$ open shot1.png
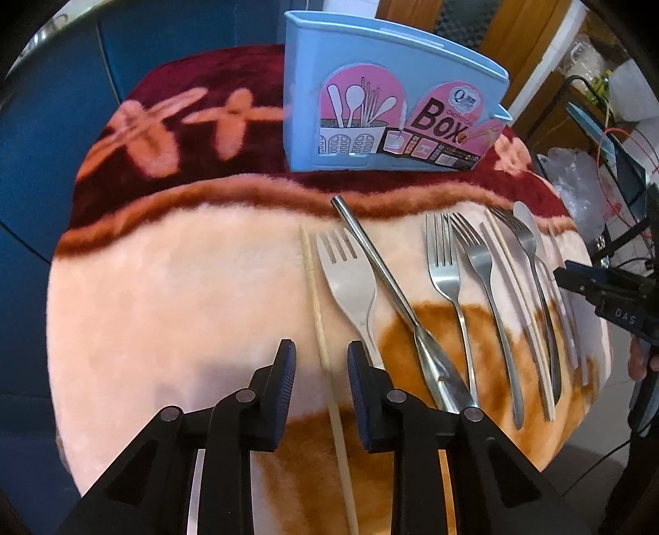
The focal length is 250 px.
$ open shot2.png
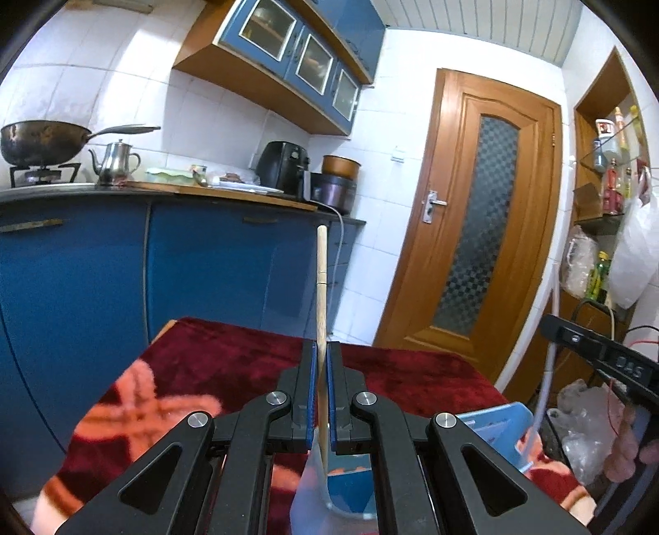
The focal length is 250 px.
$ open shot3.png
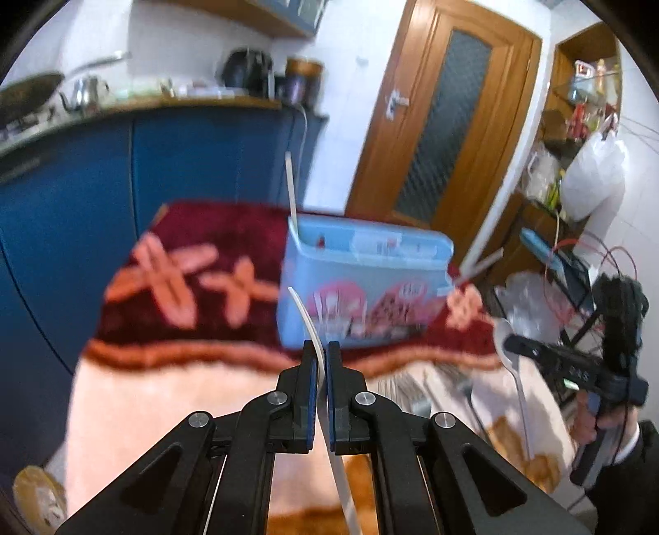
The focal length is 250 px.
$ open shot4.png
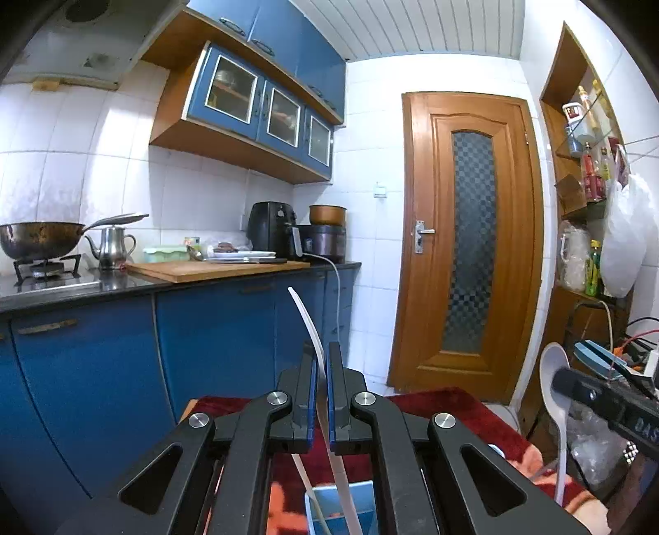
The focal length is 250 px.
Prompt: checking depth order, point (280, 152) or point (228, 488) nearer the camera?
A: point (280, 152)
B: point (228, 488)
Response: B

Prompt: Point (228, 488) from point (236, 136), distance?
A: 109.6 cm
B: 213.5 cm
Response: A

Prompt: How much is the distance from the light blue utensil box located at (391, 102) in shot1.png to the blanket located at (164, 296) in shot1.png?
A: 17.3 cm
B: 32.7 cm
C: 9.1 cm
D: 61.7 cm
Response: A

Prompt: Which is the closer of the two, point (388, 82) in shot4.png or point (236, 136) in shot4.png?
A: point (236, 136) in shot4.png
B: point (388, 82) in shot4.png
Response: A

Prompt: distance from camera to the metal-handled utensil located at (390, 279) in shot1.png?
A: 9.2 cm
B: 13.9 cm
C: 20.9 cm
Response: B

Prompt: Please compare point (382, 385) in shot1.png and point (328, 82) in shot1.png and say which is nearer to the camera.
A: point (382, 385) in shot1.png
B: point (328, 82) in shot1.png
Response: A

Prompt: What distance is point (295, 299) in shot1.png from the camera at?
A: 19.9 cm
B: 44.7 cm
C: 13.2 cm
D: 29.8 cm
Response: C

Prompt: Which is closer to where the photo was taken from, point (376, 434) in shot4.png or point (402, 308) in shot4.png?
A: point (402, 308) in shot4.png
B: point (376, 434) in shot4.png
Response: B

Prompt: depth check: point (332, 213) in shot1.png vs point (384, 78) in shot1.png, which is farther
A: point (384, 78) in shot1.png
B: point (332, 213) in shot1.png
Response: B

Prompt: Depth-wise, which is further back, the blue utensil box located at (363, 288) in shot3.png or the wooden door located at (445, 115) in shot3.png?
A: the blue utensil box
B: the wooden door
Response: B

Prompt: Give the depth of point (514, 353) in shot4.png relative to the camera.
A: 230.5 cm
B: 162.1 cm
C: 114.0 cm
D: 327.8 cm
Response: C

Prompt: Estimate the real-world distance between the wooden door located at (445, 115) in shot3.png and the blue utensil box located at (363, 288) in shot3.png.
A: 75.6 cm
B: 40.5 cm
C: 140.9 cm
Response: C

